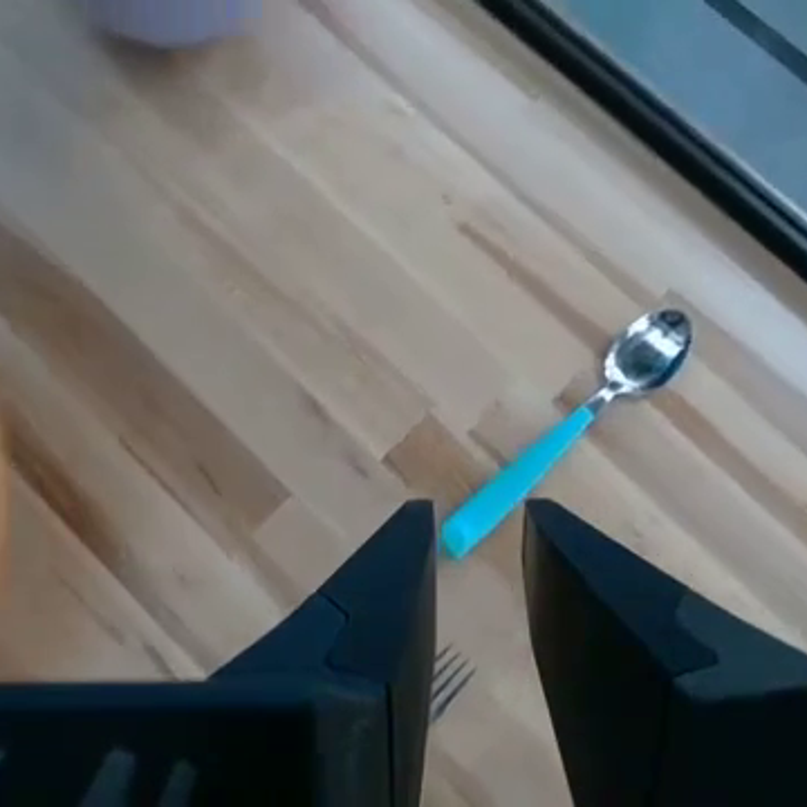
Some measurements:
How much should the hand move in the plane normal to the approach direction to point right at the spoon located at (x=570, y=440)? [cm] right: 7.3 cm / down: 10.3 cm
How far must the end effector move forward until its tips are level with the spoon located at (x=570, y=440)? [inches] roughly 10.7 in
